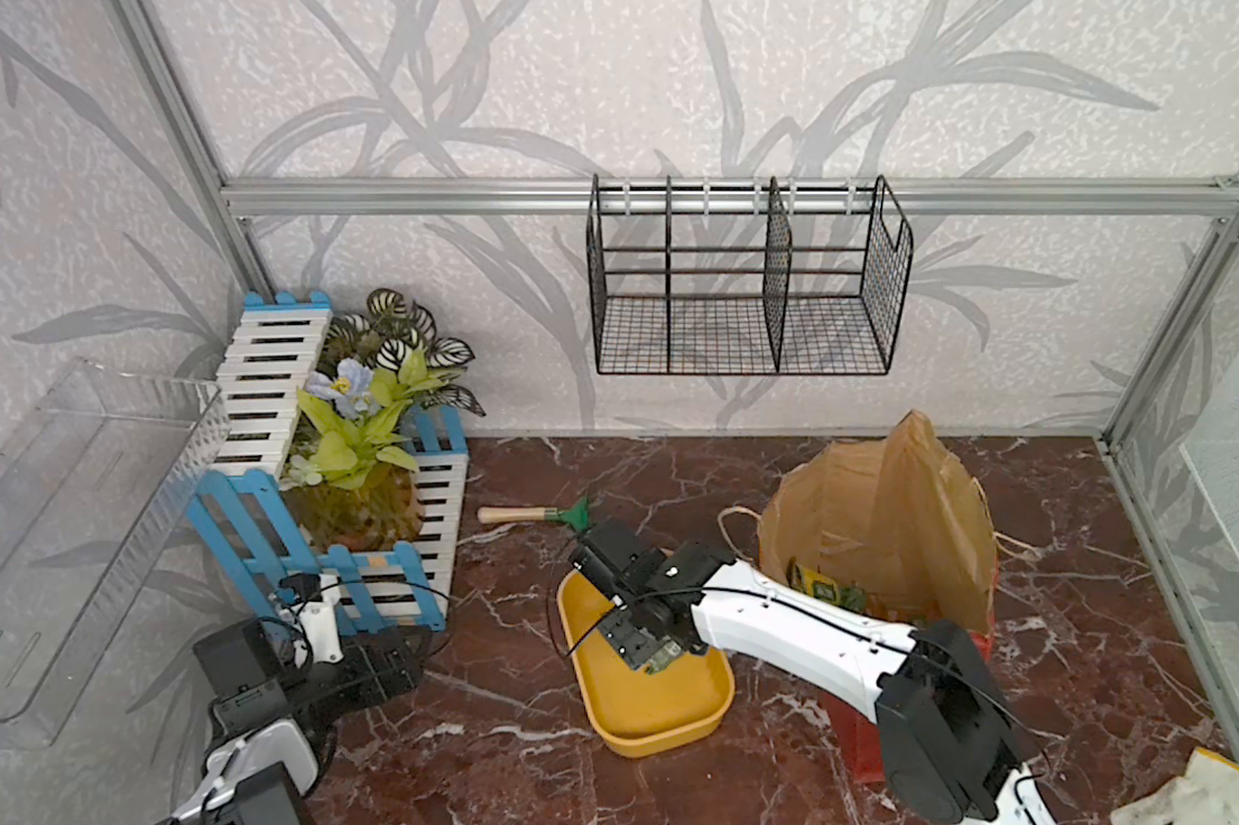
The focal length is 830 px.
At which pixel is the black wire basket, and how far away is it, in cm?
(682, 277), 107.5 cm
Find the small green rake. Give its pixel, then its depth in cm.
(580, 517), 116.1 cm
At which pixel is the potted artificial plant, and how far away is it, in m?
(359, 481), 0.923 m
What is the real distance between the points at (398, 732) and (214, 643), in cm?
25.3
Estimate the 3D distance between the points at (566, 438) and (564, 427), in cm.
3.1
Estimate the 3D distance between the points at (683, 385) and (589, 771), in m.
0.570
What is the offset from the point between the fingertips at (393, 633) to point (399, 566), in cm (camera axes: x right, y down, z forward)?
0.0, -7.2, 2.1
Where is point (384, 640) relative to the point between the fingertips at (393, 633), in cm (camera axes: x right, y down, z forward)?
2.3, -0.7, -9.0
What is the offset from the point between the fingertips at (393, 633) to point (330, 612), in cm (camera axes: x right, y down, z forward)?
-3.0, -3.5, -9.0
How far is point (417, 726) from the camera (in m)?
0.945
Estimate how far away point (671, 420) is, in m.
1.251
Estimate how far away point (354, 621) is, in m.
1.003
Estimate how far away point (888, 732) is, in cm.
56.6
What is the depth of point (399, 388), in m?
0.954
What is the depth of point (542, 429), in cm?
127.2
